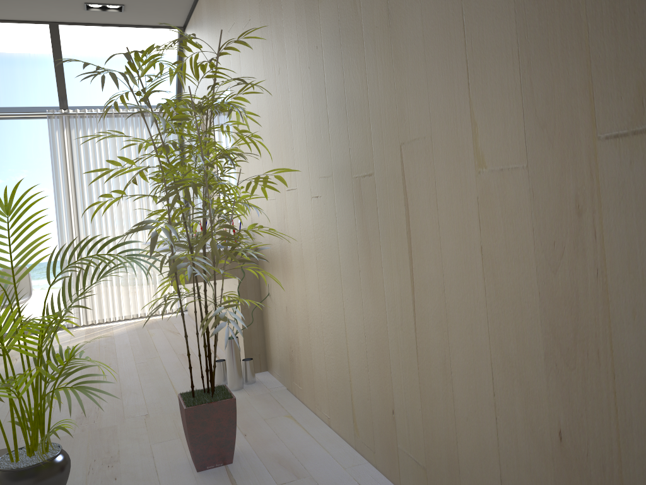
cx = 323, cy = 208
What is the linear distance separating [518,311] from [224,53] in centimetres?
160

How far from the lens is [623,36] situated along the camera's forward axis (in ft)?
3.25

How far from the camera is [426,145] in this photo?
63.2 inches

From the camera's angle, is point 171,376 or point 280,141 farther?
point 171,376

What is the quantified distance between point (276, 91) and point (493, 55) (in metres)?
1.68

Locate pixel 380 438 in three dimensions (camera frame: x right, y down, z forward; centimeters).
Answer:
(21, 84, 205)

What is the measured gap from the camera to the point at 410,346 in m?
1.79

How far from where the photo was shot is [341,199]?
2.19m

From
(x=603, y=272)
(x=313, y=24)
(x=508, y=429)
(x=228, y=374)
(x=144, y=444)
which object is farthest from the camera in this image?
(x=228, y=374)

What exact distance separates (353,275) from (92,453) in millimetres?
1423

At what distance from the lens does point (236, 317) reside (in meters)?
2.08

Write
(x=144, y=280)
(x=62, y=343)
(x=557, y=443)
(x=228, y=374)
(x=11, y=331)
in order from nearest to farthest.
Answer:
(x=557, y=443) → (x=11, y=331) → (x=228, y=374) → (x=62, y=343) → (x=144, y=280)

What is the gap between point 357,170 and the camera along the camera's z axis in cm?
204

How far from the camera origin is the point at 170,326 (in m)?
5.12

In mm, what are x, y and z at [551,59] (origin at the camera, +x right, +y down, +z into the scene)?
(470, -307, 1150)

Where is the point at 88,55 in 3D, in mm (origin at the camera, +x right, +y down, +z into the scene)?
(-6295, -4124, 14999)

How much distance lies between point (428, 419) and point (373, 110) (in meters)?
1.00

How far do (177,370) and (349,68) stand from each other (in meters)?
2.47

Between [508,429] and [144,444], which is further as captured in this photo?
[144,444]

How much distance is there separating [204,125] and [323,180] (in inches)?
104

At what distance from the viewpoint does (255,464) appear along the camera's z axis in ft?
7.24

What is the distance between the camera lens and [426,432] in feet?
5.70

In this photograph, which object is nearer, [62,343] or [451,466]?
[451,466]
